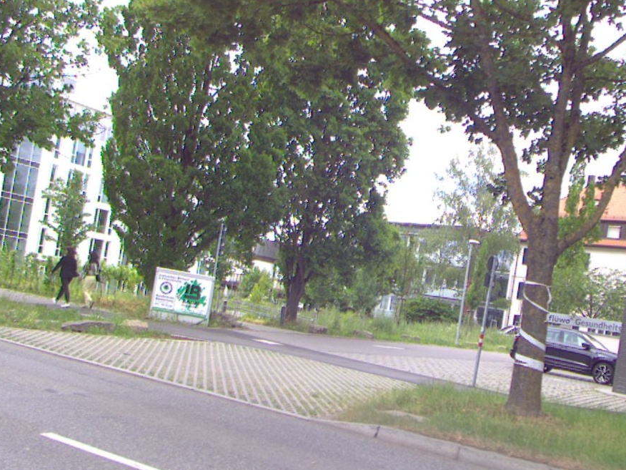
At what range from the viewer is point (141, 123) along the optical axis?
22.5 meters

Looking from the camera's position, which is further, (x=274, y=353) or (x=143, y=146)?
(x=143, y=146)

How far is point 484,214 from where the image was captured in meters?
56.1

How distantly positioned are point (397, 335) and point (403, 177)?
7788mm

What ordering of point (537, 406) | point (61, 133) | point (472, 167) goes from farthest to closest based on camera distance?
point (472, 167), point (61, 133), point (537, 406)

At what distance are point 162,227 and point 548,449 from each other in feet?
57.4

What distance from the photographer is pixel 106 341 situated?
14.5 metres

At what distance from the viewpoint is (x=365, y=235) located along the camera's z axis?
89.6ft

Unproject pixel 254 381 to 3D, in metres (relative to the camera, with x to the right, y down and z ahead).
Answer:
(-0.95, 2.30, 11.48)

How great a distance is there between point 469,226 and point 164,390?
1861 inches

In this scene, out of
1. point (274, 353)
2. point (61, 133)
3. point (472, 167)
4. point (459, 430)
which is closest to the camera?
point (459, 430)

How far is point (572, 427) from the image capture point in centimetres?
898

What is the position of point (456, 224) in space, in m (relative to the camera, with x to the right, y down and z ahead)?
(11.26, -0.74, 54.76)

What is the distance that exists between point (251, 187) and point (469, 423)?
1567 centimetres

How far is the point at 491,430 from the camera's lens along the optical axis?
8.04 metres

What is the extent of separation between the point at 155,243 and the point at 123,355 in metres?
10.8

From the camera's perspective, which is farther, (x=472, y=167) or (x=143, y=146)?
(x=472, y=167)

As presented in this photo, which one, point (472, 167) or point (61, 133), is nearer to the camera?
point (61, 133)

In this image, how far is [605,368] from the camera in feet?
72.0

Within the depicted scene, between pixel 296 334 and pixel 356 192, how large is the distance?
5.48 metres

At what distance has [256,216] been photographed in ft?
77.4

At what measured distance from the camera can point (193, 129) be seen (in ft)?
78.9

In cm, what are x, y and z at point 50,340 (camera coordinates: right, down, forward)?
(-480, 188, 1336)
